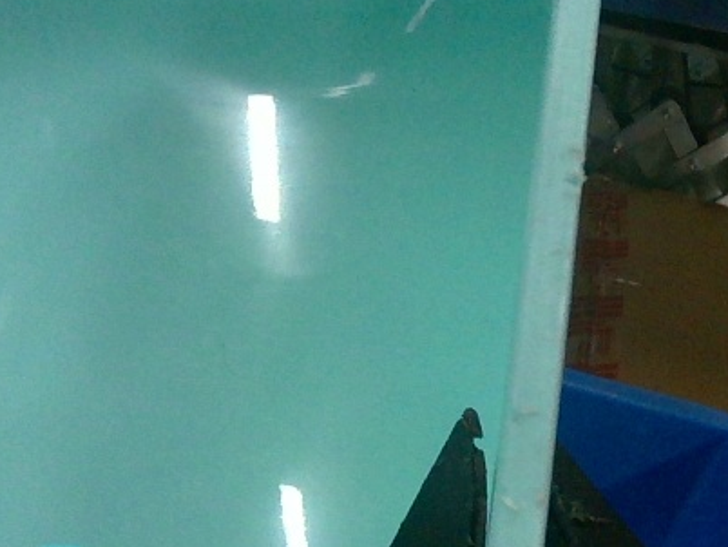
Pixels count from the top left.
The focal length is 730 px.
[request] What is the distance between the camera and the spot at pixel <178, 153> (centimeters)?
[reply] 18.0
[request] Find the depth of the cardboard box. [centimeters]
[reply] 86.1
